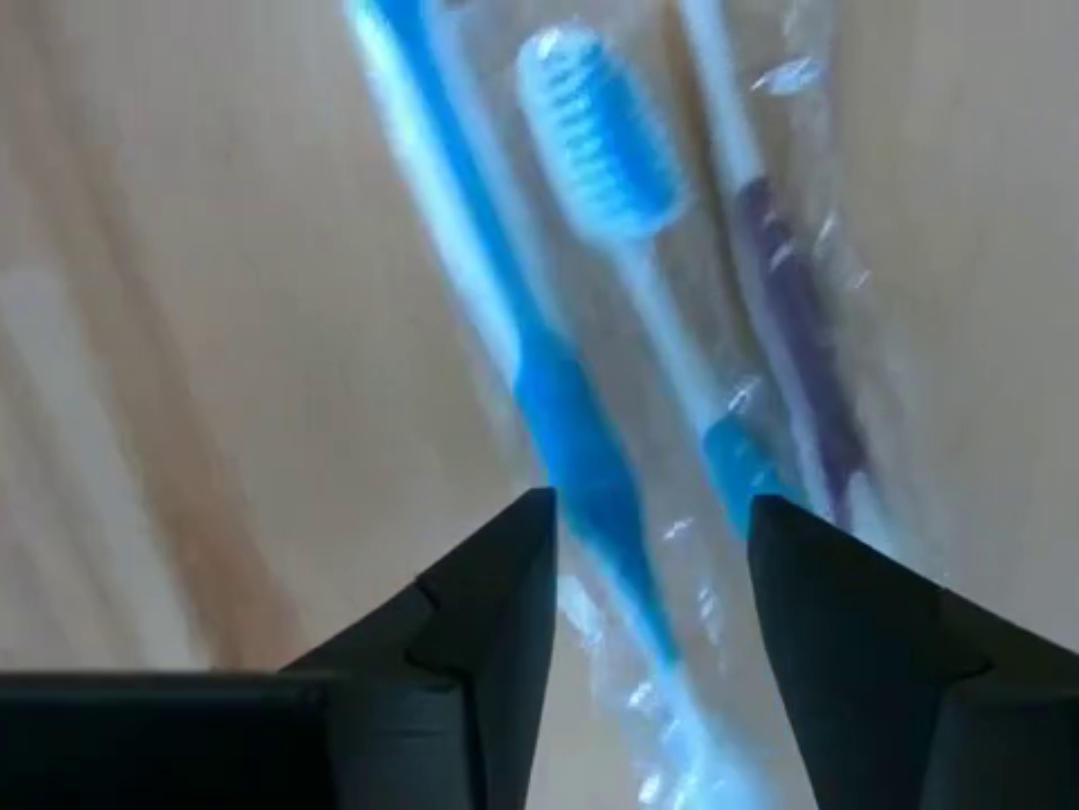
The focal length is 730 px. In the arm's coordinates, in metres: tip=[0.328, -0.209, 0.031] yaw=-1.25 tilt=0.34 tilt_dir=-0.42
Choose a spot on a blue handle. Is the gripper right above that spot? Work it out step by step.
Blue handle: at (583, 428)
Going straight down, the gripper lands at: (632, 518)
Gap right in the picture ≈ -0.009 m
Gap up in the picture ≈ 0.015 m
Picture right, in the arm's axes = (cos(yaw), sin(yaw)) = (cos(-1.25), sin(-1.25)) = (0.315, -0.949)
Picture up, in the arm's axes = (-sin(yaw), cos(yaw)) = (0.949, 0.315)
Move = gap right * picture right + gap up * picture up = -0.009 * (0.315, -0.949) + 0.015 * (0.949, 0.315) = (0.011, 0.013) m
Target = tip + move = (0.328, -0.209) + (0.011, 0.013) = (0.339, -0.196) m
Distance to move = sqrt(0.011^2 + 0.013^2) = 0.017 m
Lined up (within 0.02 m)? 0.017 < 0.02, so yes
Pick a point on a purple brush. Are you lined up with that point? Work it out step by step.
Purple brush: at (787, 268)
Going straight down, the gripper lands at: (632, 518)
Gap right in the picture ≈ 0.026 m
Gap up in the picture ≈ 0.042 m
Picture right, in the arm's axes = (cos(yaw), sin(yaw)) = (cos(-1.25), sin(-1.25)) = (0.315, -0.949)
Picture up, in the arm's axes = (-sin(yaw), cos(yaw)) = (0.949, 0.315)
Move = gap right * picture right + gap up * picture up = 0.026 * (0.315, -0.949) + 0.042 * (0.949, 0.315) = (0.048, -0.011) m
Target = tip + move = (0.328, -0.209) + (0.048, -0.011) = (0.376, -0.220) m
Distance to move = sqrt(0.048^2 + (-0.011)^2) = 0.049 m
Lined up (within 0.02 m)? 0.049 >= 0.02, so no
